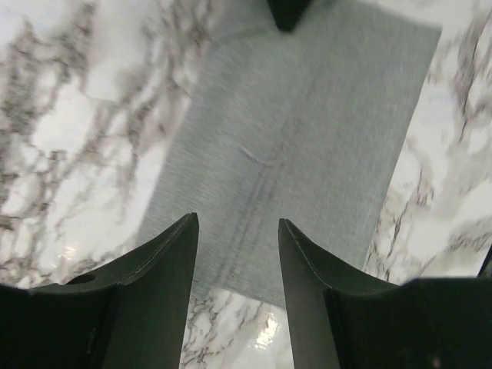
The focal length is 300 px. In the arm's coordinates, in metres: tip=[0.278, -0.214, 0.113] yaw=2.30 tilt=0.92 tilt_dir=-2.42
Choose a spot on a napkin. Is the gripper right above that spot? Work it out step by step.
Napkin: pixel (307, 130)
Where the gripper would land: (239, 217)
Offset right in the image: about 0.055 m
Offset up in the image: about 0.069 m
Image right, in the arm's axes = (cos(yaw), sin(yaw)) = (cos(2.30), sin(2.30)) = (-0.666, 0.746)
Image up, in the arm's axes = (-sin(yaw), cos(yaw)) = (-0.746, -0.666)
Move = offset right * image right + offset up * image up = 0.055 * (-0.666, 0.746) + 0.069 * (-0.746, -0.666) = (-0.088, -0.005) m
Target = tip + move = (0.278, -0.214) + (-0.088, -0.005) = (0.190, -0.219) m
Distance to move = sqrt((-0.088)^2 + (-0.005)^2) = 0.088 m
Lined up (within 0.02 m)? 0.088 >= 0.02, so no
